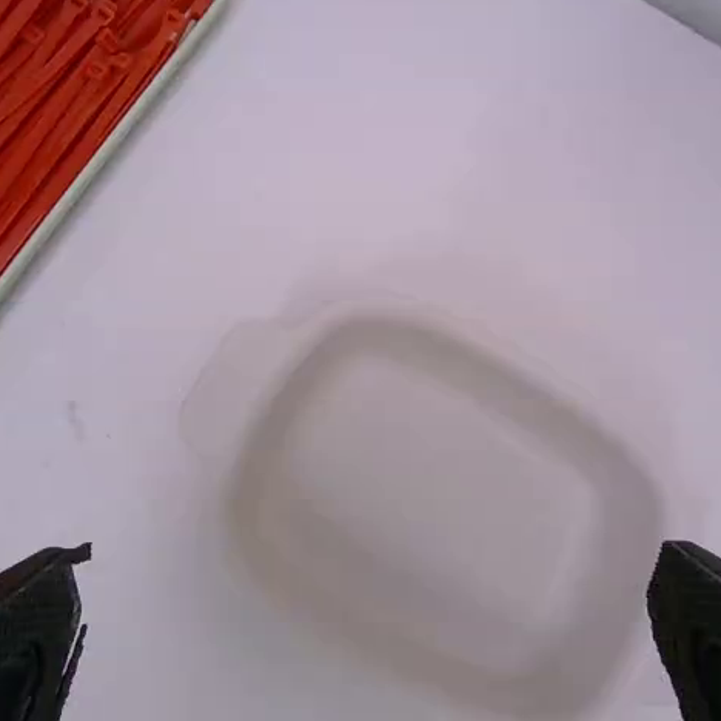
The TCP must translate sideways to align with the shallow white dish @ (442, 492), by 35 millimeters right.
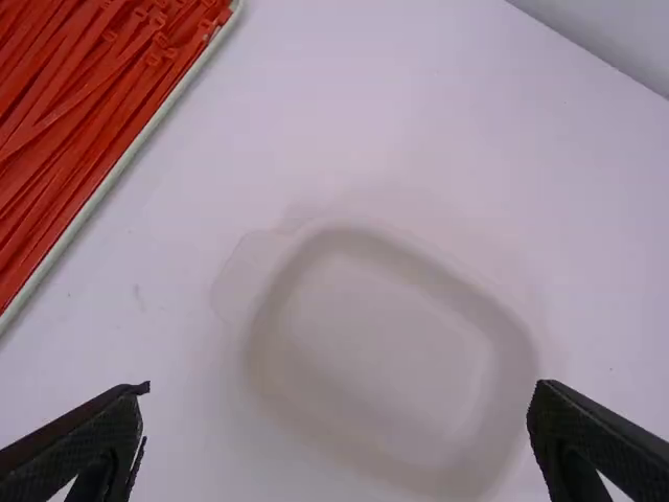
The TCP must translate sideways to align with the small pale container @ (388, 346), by 35 millimeters right.
